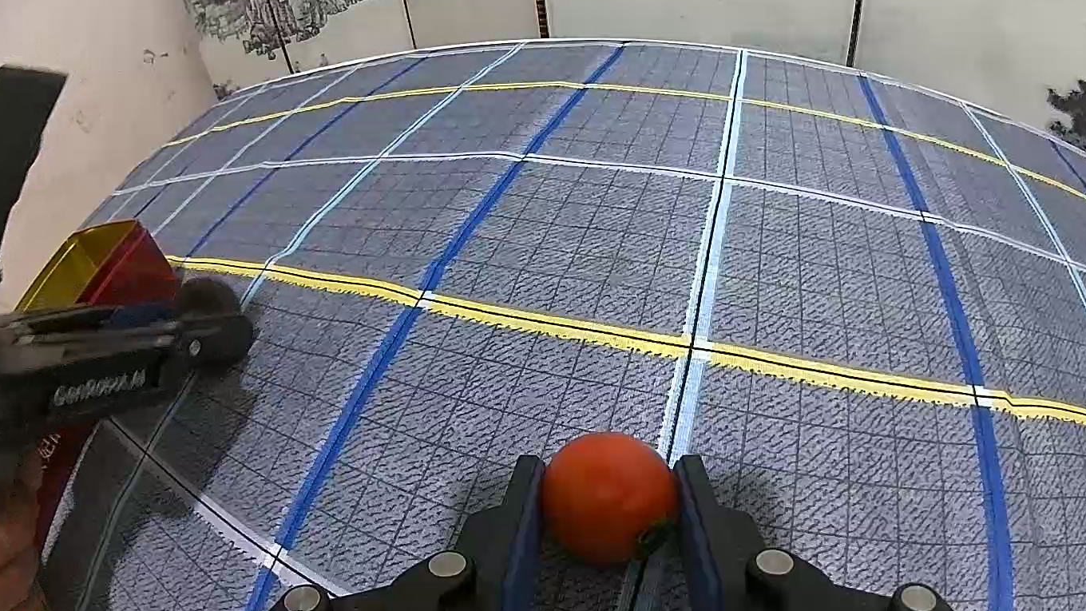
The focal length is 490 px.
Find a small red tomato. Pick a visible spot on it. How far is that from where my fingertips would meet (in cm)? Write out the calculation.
Where the fingertips would meet: at (608, 479), depth ≈ 12.9 cm
Small red tomato: at (608, 495), depth ≈ 9.8 cm
Forward = object depth - fingertip depth = 9.8 - 12.9 = -3.1 cm
Right of the fingertips ≈ 0.0 cm
Down from the fingertips ≈ -0.5 cm
Straight-line distance = √(forward² + right² + down²) = √((-3.1)² + 0.0² + (-0.5)²) = 3.1 cm
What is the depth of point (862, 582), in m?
0.103
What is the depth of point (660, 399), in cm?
14.5
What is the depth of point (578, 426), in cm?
14.1
